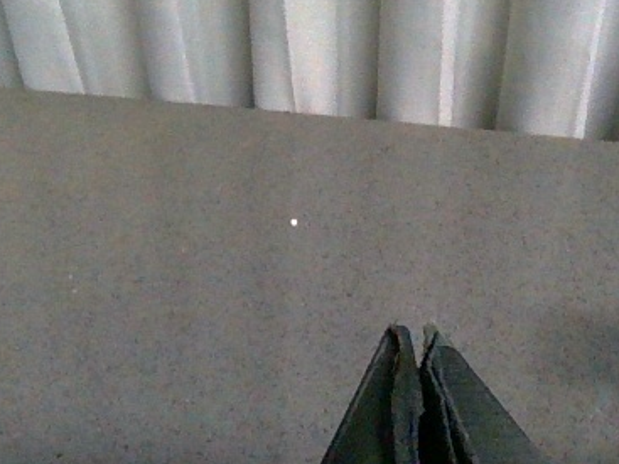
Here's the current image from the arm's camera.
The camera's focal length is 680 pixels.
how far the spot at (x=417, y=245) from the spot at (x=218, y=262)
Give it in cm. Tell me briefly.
~15.5 cm
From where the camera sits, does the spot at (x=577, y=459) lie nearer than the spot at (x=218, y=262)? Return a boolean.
true
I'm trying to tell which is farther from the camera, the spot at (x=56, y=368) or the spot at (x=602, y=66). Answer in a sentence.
I think the spot at (x=602, y=66).
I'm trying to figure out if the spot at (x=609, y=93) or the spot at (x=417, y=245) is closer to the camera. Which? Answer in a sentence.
The spot at (x=417, y=245) is nearer the lens.
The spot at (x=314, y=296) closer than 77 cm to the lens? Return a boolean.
true
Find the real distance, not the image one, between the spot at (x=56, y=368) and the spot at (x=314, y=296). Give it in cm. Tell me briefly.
About 17.3 cm.
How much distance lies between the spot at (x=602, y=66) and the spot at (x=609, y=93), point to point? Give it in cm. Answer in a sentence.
It comes to 3.6 cm.
